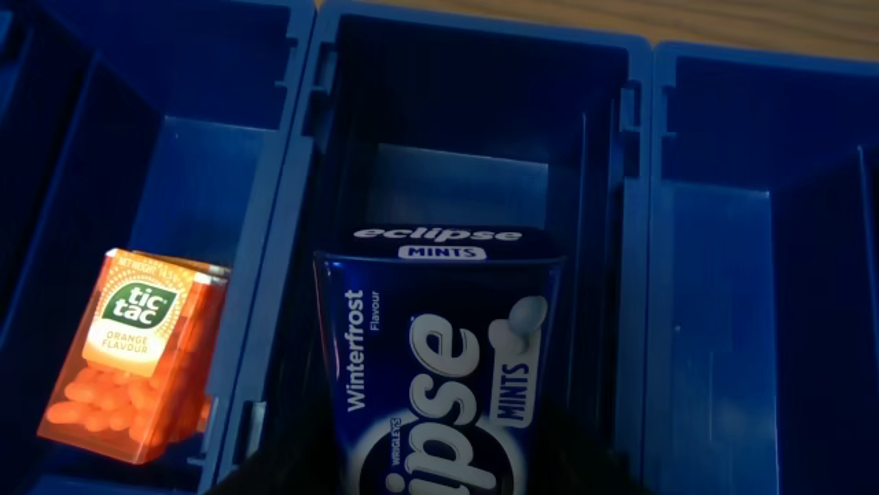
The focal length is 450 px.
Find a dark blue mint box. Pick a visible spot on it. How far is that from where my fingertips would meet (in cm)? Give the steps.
Where the fingertips would meet: pixel (438, 390), depth ≈ 9.9 cm
Dark blue mint box: pixel (440, 371), depth ≈ 6.5 cm
Ahead = object depth − fingertip depth = 6.5 − 9.9 = -3.4 cm
Right of the fingertips ≈ 0.0 cm
Down from the fingertips ≈ -1.3 cm
Total distance = √(ahead² + right² + down²) = √((-3.4)² + 0.0² + (-1.3)²) = 3.6 cm
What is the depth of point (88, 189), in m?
0.17
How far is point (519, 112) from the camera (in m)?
0.17
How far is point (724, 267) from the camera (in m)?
0.20
